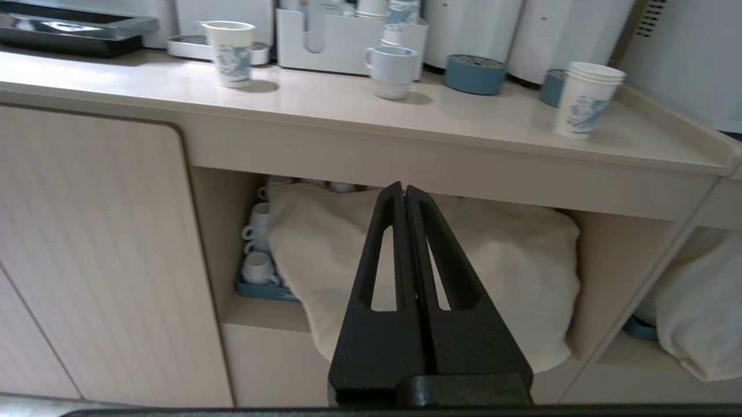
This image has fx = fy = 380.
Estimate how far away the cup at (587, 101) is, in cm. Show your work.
Real size ≈ 6.7 cm
Edge pixels: (559, 95), (606, 106)
Size in the image = √((606 - 559)² + (106 - 95)²) = 48 px
Depth = focal length × real size / size in the image = 380 × 6.7 / 48 = 53.0 cm
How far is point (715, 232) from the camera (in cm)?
76.8
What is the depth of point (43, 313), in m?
0.808
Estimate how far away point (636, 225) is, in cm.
71.2
